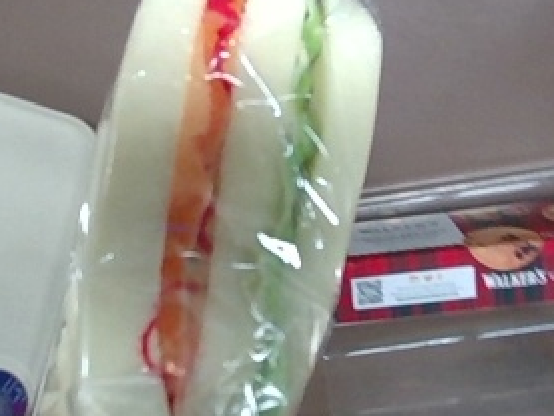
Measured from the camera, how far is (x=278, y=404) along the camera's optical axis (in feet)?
0.411

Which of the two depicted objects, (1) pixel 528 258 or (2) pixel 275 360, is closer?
(2) pixel 275 360

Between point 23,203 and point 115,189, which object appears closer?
point 115,189

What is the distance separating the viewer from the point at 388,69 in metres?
0.551

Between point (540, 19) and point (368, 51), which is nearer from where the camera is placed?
point (368, 51)

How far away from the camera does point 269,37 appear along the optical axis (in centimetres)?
14.3

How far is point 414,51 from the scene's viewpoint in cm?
54.9

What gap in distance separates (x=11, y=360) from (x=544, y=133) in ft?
1.429

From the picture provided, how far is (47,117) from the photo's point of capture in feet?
1.829

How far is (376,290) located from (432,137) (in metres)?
0.147

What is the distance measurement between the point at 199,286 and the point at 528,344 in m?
0.493

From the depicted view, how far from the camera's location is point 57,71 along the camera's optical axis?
1.814ft

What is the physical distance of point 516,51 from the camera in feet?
1.798

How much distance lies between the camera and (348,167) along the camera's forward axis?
143 millimetres

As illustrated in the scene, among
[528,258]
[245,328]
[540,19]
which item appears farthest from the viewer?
[540,19]

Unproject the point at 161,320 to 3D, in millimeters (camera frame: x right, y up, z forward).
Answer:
(-19, -18, 124)

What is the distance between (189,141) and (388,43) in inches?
17.19

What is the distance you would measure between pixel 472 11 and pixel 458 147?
0.097 meters

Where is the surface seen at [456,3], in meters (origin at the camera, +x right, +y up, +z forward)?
(0.126, 0.144, 0.542)

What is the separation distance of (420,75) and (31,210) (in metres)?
0.302

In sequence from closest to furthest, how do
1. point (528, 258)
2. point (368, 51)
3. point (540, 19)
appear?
point (368, 51) < point (528, 258) < point (540, 19)

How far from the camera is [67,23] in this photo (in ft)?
1.790

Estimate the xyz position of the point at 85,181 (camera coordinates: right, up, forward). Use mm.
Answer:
(-142, 20, 566)
